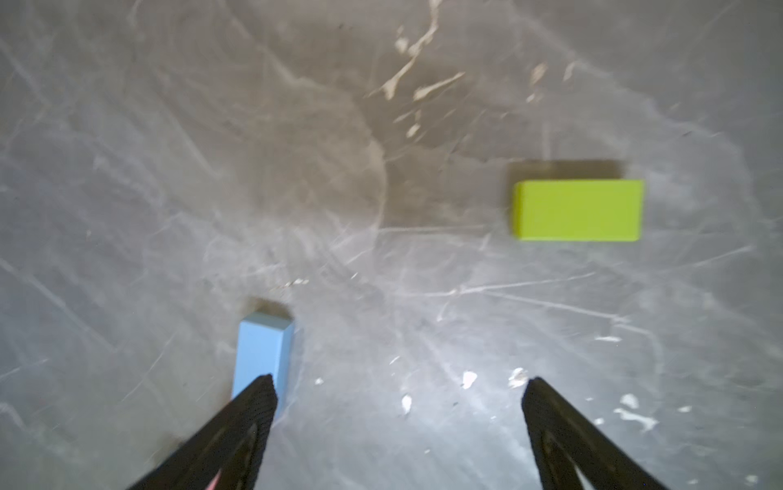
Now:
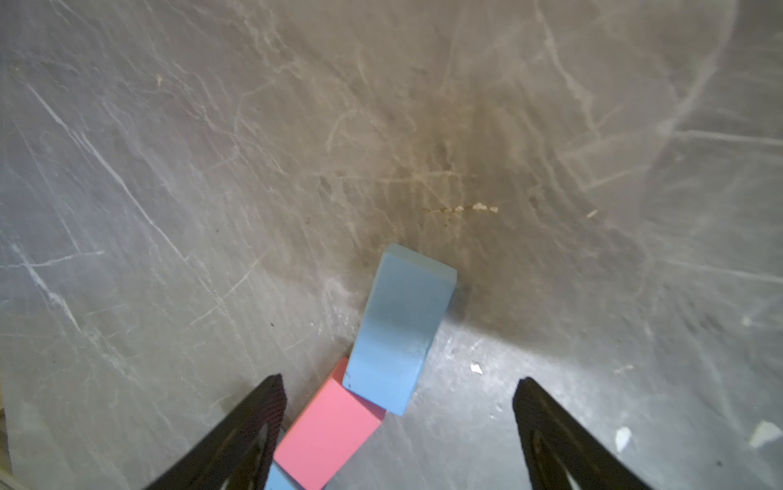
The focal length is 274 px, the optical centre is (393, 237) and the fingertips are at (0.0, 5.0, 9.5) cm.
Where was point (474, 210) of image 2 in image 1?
[295, 284]
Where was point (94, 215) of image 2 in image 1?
[39, 332]
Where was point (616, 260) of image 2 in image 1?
[372, 298]
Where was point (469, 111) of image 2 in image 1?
[281, 230]
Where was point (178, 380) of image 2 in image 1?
[115, 449]
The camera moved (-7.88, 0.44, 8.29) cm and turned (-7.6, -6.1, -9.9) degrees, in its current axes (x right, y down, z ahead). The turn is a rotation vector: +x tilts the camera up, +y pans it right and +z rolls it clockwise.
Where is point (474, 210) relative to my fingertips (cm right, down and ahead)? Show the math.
Match in image 1: (295, 284)
Lens distortion: small
Corrected for the turn = (295, 284) rotated by (7.6, 6.1, 9.9) degrees = (324, 232)
Disparity in x = 324 − 474 = -150 px
Pixels from centre = 324 − 393 = -69 px
Depth = (focal length × move right − pixels from centre × move ahead) ÷ disparity = (274 × (-7.88) − (-69) × 8.29) ÷ (-150) = (-2159.12 − (-572.01)) ÷ (-150) = -1587.11 ÷ (-150) = 10.6 cm
Right of the camera = (x − centre x) × depth ÷ focal length = (474 − 393) × 10.6 ÷ 274 = 3.1 cm
Down from the camera = (y − centre y) × depth ÷ focal length = (210 − 237) × 10.6 ÷ 274 = -1.0 cm
Offset = (right, down, depth) − fingertips = (3.1, -1.0, 10.6) − (0.0, 5.0, 9.5) = (3.1, -6.0, 1.1) cm
Between the fingers? no
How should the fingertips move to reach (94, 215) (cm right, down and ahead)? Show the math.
Match in image 1: (39, 332)
Lens distortion: small, but non-square pixels can throw off triangulation
Depth ≈ 15.5 cm
Right of the camera = (x − centre x) × depth ÷ focal length = (94 − 393) × 15.5 ÷ 274 = -16.9 cm
Down from the camera = (y − centre y) × depth ÷ focal length = (215 − 237) × 15.5 ÷ 274 = -1.2 cm
Offset = (right, down, depth) − fingertips = (-16.9, -1.2, 15.5) − (0.0, 5.0, 9.5) = (-16.9, -6.2, 6.0) cm
Between the fingers? no
